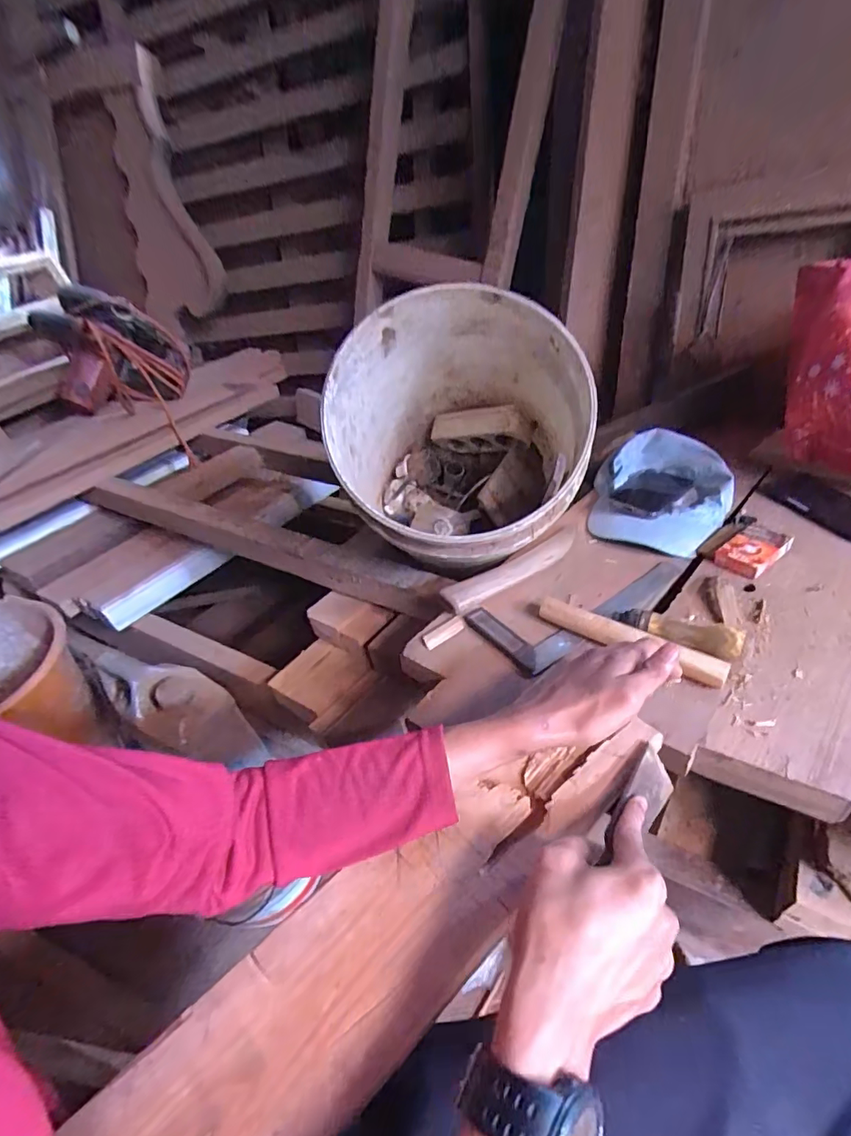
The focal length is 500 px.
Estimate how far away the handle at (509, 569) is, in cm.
62.1
